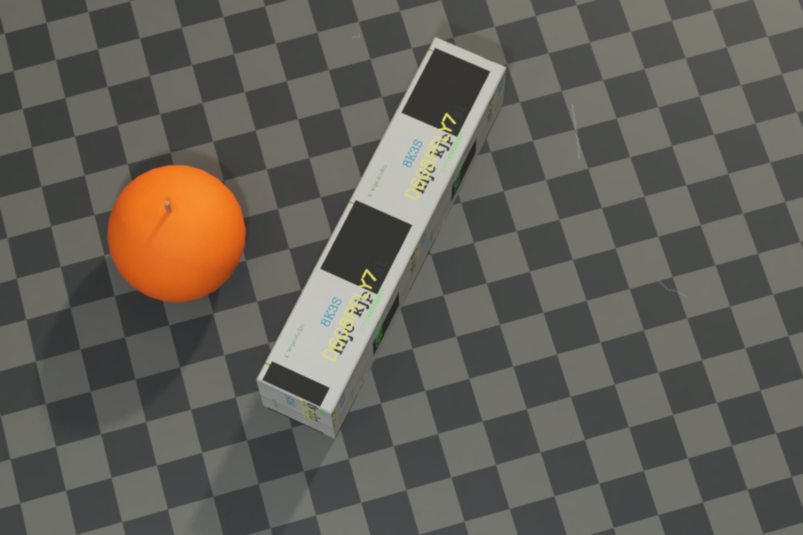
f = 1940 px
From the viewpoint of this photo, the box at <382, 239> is 0.894 meters away.
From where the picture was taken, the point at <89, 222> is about 0.947 meters away.
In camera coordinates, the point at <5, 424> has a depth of 0.913 meters.
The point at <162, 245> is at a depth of 0.883 meters.
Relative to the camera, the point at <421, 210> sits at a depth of 0.899 meters.
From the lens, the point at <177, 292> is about 0.896 meters away.
